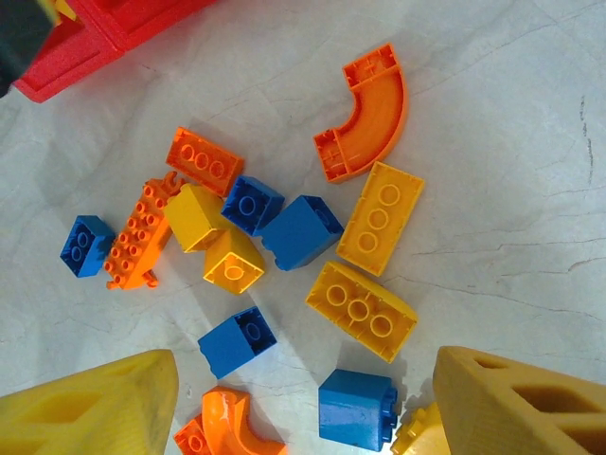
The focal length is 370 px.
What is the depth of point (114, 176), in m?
0.344
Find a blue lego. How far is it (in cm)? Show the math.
Location: (242, 336)
Edges: (207, 359), (265, 323)
Size in the image = √((265 − 207)² + (359 − 323)²) = 68 px
Real size ≈ 4.8 cm
Depth = focal length × real size ÷ size in the image = 370 × 4.8 ÷ 68 = 26.1 cm
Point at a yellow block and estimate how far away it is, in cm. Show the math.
Location: (392, 191)
Edges: (356, 265), (401, 171)
Size in the image = √((401 − 356)² + (265 − 171)²) = 104 px
Real size ≈ 6.4 cm
Depth = focal length × real size ÷ size in the image = 370 × 6.4 ÷ 104 = 22.8 cm
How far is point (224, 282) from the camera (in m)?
0.271
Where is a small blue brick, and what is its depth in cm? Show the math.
Location: (85, 251)
Edges: (75, 274), (99, 219)
Size in the image = √((99 − 75)² + (274 − 219)²) = 60 px
Real size ≈ 5.5 cm
Depth = focal length × real size ÷ size in the image = 370 × 5.5 ÷ 60 = 33.9 cm
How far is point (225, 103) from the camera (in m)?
0.288
